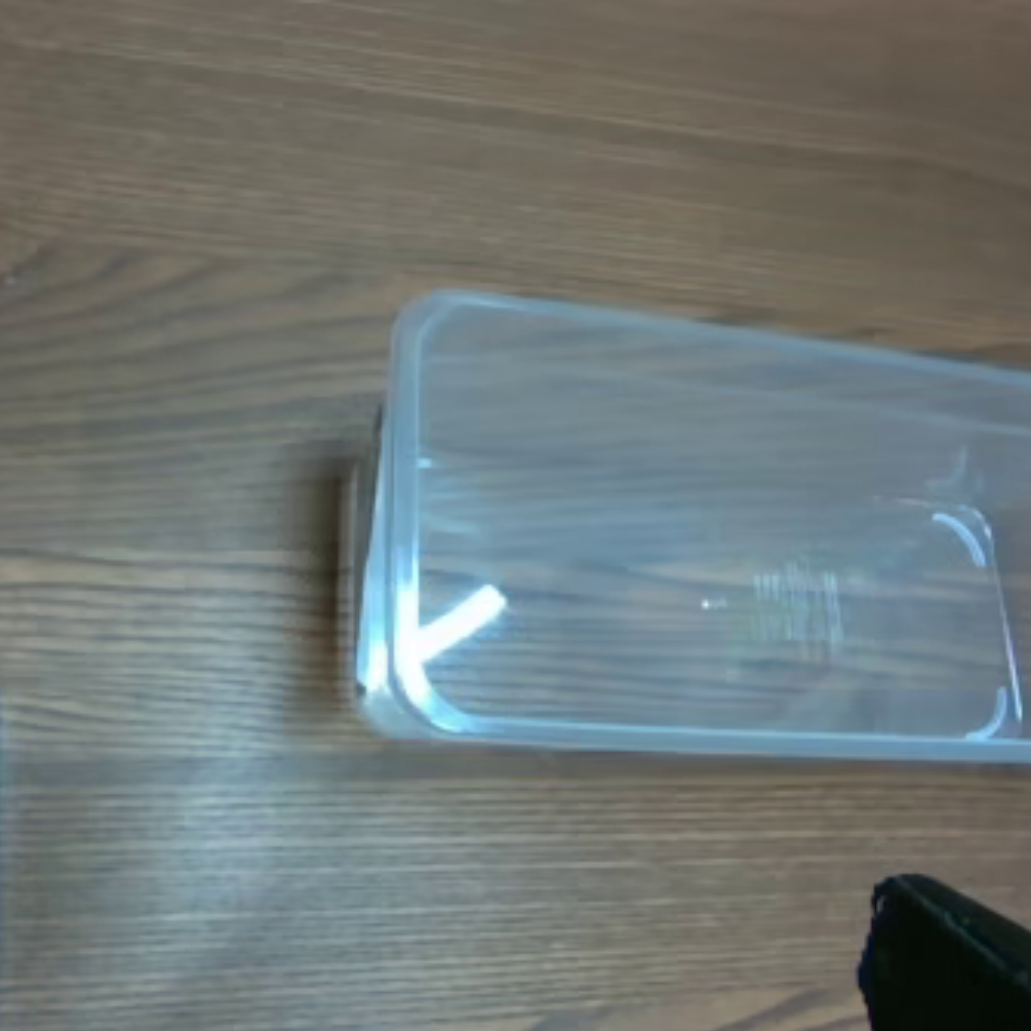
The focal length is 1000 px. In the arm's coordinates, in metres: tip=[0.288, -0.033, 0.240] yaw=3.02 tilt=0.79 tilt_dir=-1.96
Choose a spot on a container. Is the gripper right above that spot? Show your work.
Container: pixel (727, 540)
Going straight down, the gripper lands at: (184, 876)
Offset right in the picture ≈ 0.212 m
Offset up in the picture ≈ 0.134 m
Picture right, in the arm's axes = (cos(yaw), sin(yaw)) = (cos(3.02), sin(3.02)) = (-0.993, 0.121)
Picture up, in the arm's axes = (-sin(yaw), cos(yaw)) = (-0.121, -0.993)
Move = offset right × picture right + offset up × picture up = 0.212 × (-0.993, 0.121) + 0.134 × (-0.121, -0.993) = (-0.227, -0.107) m
Target = tip + move = (0.288, -0.033) + (-0.227, -0.107) = (0.061, -0.140) m
Length of the move = √((-0.227)² + (-0.107)²) = 0.251 m
Lined up (within 0.02 m)? 0.251 ≥ 0.02, so no
